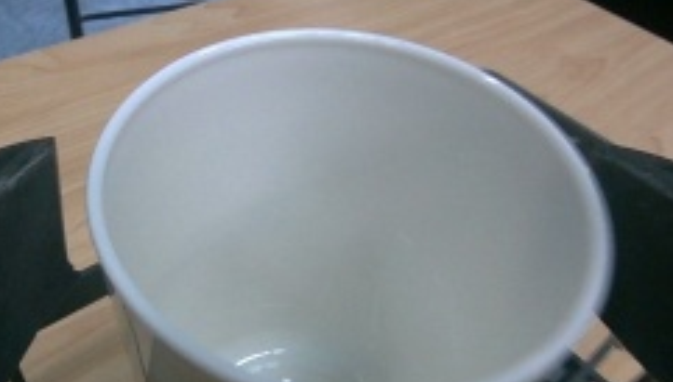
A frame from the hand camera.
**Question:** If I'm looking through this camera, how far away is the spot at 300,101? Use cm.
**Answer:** about 12.0 cm

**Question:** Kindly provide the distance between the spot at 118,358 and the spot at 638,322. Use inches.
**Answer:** about 7.3 in

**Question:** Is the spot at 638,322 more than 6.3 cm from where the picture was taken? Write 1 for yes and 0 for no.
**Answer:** 1

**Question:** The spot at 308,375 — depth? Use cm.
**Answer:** about 15.4 cm

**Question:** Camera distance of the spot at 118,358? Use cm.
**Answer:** about 22.0 cm

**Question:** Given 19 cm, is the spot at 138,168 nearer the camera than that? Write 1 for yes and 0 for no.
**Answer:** 1

